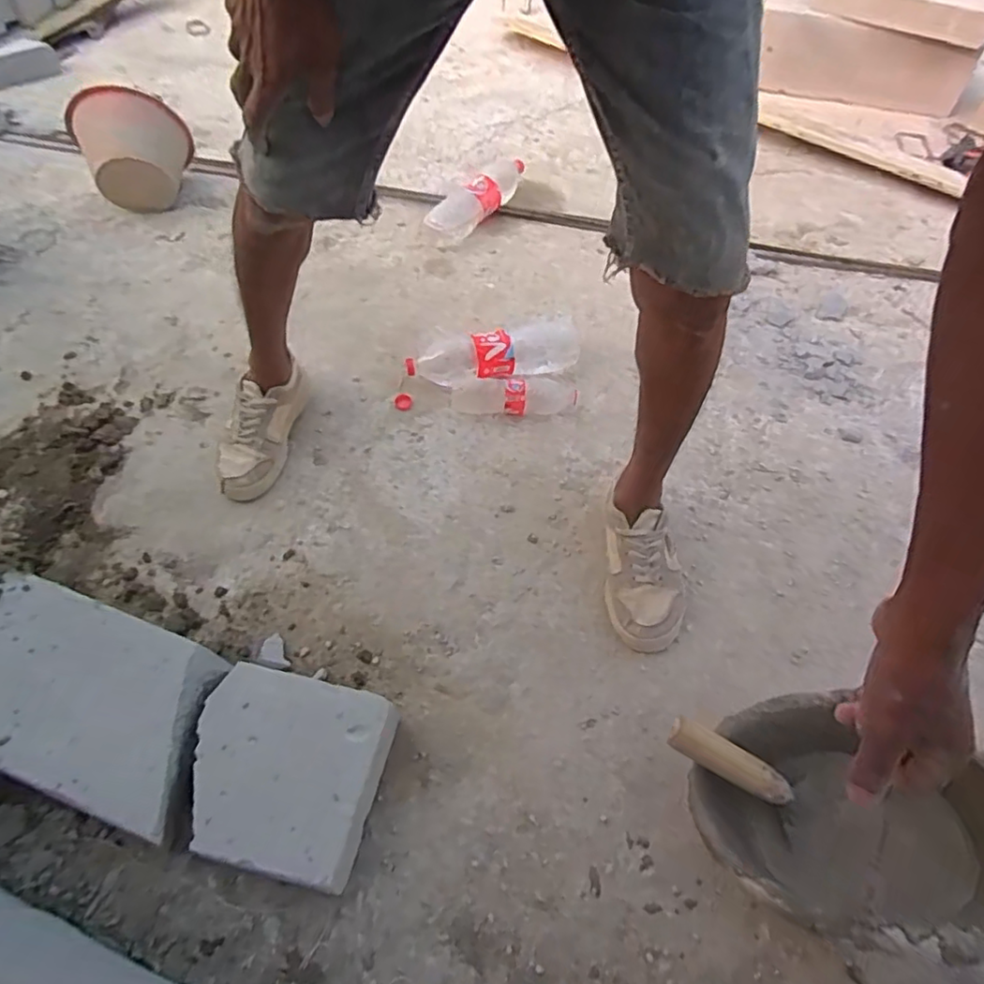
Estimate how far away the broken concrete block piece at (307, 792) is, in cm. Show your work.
Opposite edges: (305, 676), (248, 871)
Actual span ~ 23.7 cm
Span in pixels = sqrt((305 - 248)**2 + (871 - 676)**2) = 203 px
Focal length ~ 600 px
Depth = focal length * actual span / span in pixels = 600 * 23.7 / 203 = 70.0 cm
